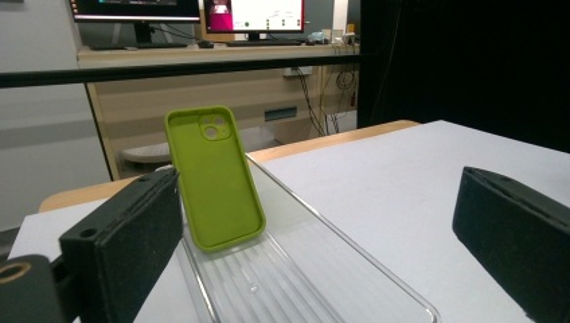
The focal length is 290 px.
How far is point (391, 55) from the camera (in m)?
1.457
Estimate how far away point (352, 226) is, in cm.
32.9
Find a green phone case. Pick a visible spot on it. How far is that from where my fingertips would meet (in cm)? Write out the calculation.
Where the fingertips would meet: at (310, 180), depth ≈ 11.4 cm
Green phone case: at (214, 178), depth ≈ 31.3 cm
Ahead = object depth - fingertip depth = 31.3 - 11.4 = 19.9 cm
Right of the fingertips ≈ -8.6 cm
Down from the fingertips ≈ 1.1 cm
Distance = √(ahead² + right² + down²) = √(19.9² + (-8.6)² + 1.1²) = 21.7 cm
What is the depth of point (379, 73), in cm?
152.1
